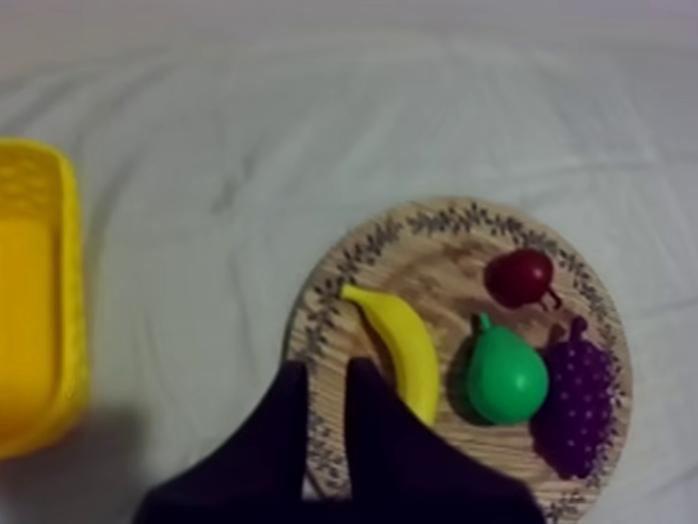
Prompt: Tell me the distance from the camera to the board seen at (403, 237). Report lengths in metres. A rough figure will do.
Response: 0.48

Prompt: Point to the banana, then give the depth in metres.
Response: (401, 365), 0.41 m

